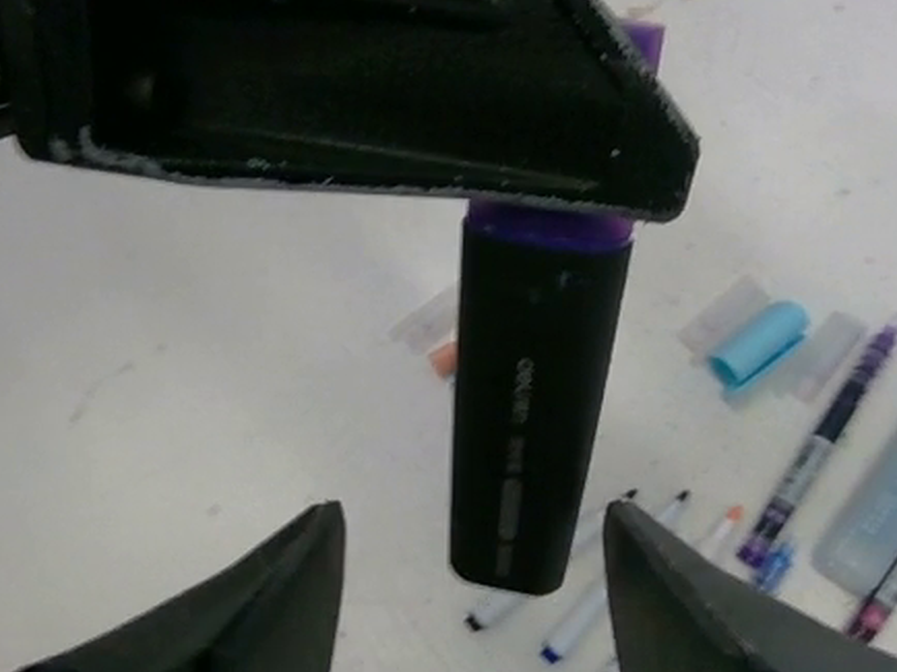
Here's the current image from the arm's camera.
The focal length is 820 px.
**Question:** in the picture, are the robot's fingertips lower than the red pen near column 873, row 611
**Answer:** no

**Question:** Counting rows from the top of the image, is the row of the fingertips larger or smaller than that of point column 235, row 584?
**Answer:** smaller

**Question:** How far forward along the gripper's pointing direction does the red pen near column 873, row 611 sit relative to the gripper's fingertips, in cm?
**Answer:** ~4.5cm

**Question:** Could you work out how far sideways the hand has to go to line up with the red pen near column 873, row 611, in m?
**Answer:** 0.146m right

